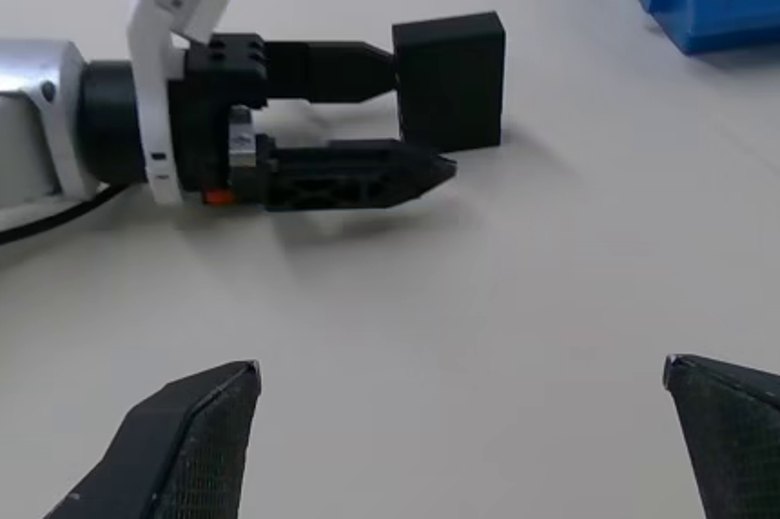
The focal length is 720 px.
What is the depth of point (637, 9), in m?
0.41
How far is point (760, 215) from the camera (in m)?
0.28
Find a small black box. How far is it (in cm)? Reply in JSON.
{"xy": [448, 80], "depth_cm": 30.3}
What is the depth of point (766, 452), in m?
0.08
